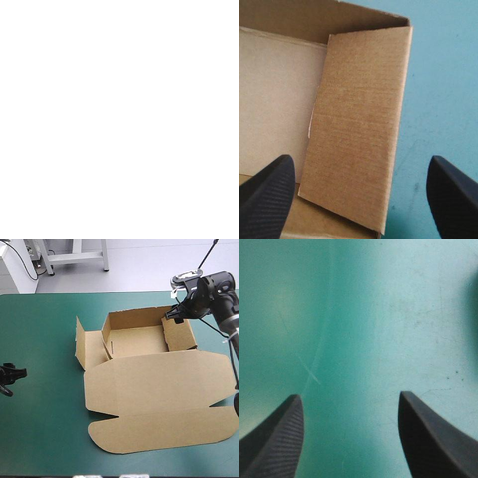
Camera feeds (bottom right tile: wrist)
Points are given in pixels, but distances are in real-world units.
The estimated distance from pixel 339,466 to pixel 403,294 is 0.229 m.
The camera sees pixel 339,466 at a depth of 0.269 m.
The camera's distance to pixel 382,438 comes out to 0.278 m.
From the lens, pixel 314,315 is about 0.327 m away.
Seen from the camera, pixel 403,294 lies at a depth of 0.336 m.
